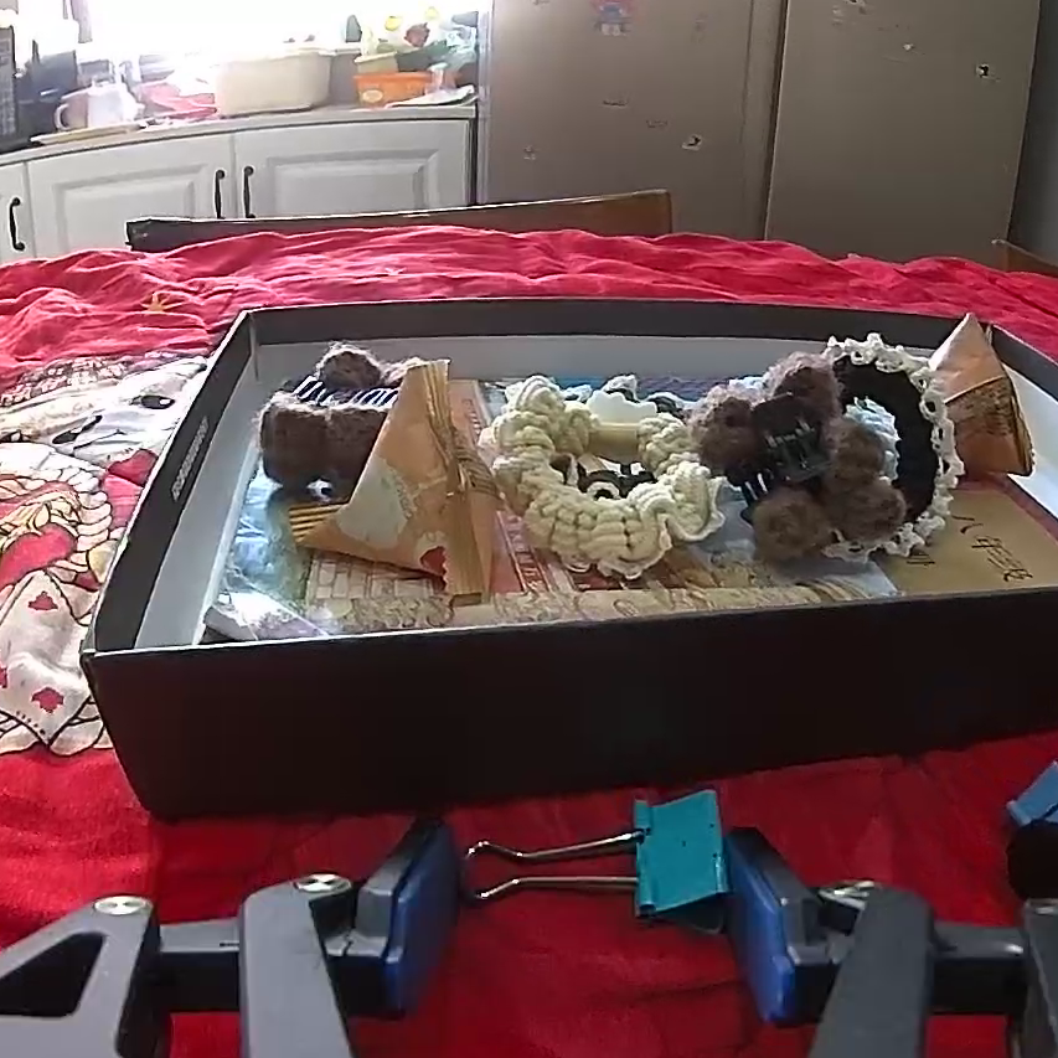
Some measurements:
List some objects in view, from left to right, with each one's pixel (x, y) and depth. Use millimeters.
1. brown snack packet: [423, 500]; 221 mm
2. cream scrunchie: [624, 537]; 233 mm
3. wooden chair: [646, 212]; 711 mm
4. brown snack packet: [991, 432]; 293 mm

